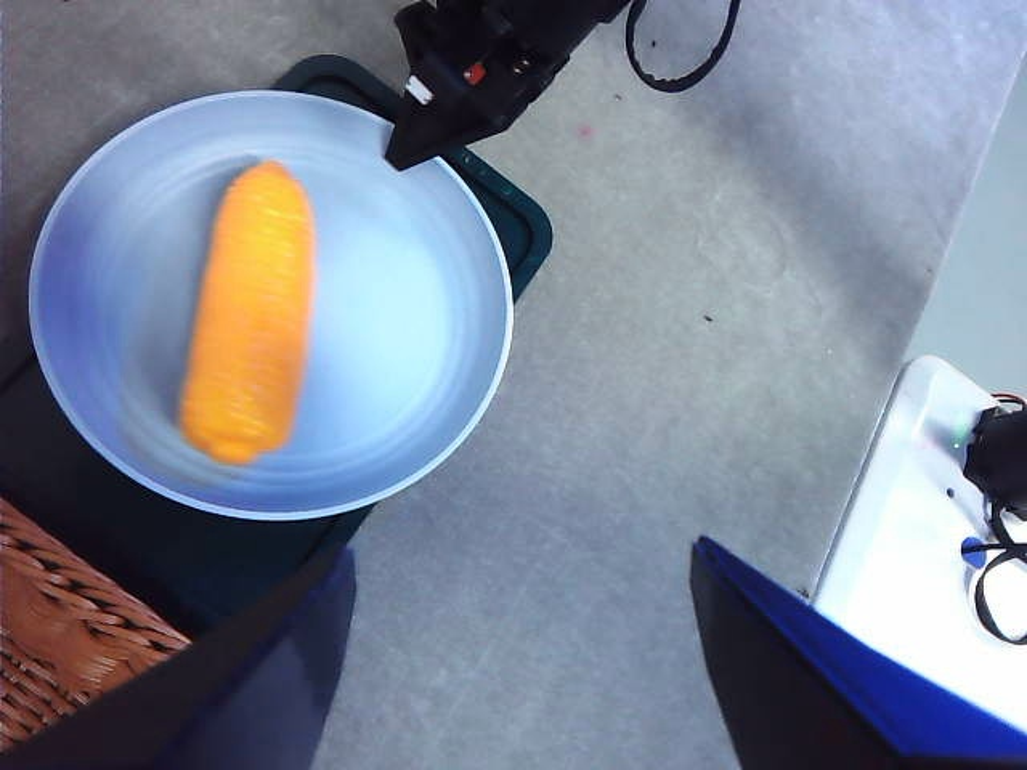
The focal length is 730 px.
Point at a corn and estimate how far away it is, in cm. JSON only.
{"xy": [247, 356], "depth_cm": 30.0}
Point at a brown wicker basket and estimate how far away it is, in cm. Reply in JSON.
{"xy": [76, 634], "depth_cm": 26.2}
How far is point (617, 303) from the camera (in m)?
0.422
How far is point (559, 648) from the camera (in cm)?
35.9
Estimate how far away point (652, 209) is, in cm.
44.7
